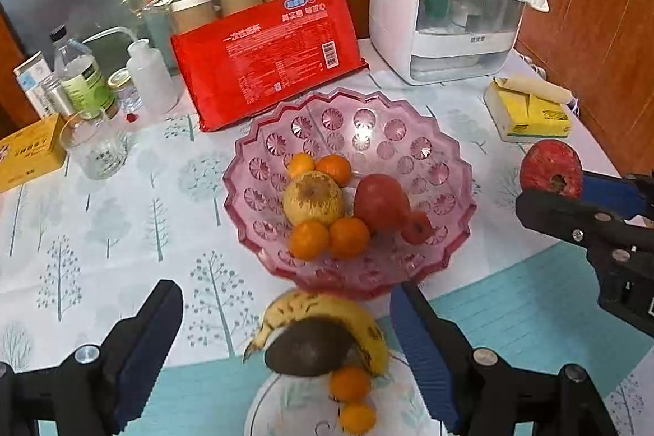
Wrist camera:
- How wide must the gripper open to fit around the orange near [351, 236]?
- 4.2 cm
- Which one is closer up, the orange near [351, 236] or the yellow box near [30, 153]?
- The orange
- camera to the dark avocado near [313, 347] distance pls
- 28.7 cm
- In the actual world, the banana near [291, 307] is how far from the dark avocado near [313, 347]?
- 5.4 cm
